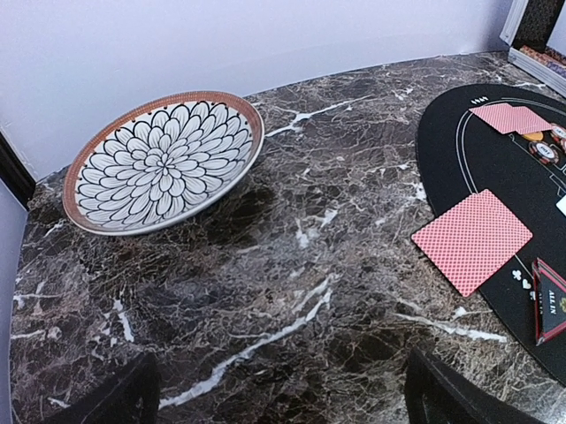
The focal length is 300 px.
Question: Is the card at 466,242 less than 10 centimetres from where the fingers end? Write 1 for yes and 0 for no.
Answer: 0

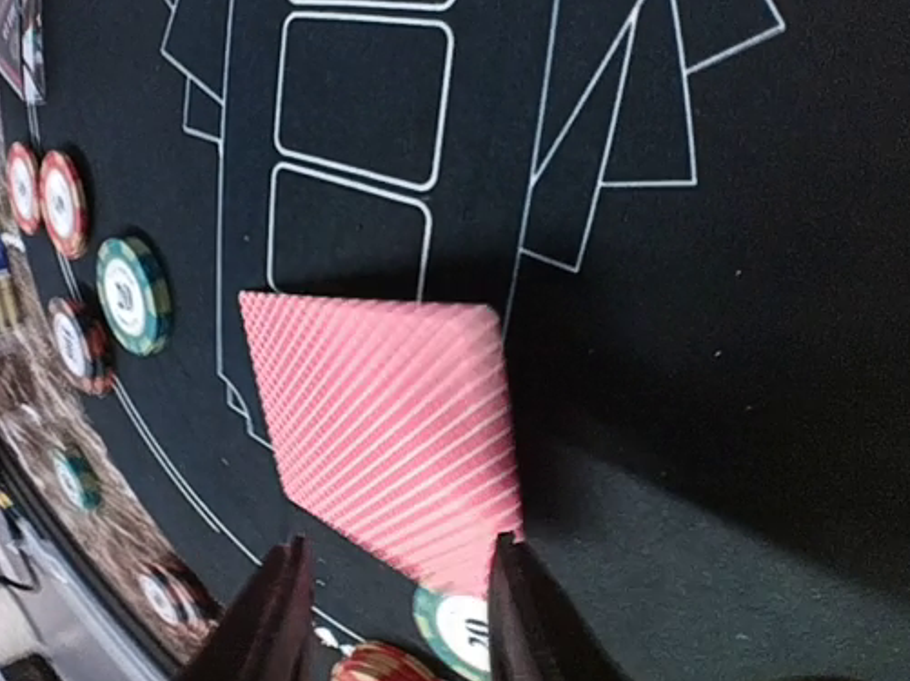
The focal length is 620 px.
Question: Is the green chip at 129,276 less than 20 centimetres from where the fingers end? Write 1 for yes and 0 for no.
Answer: 1

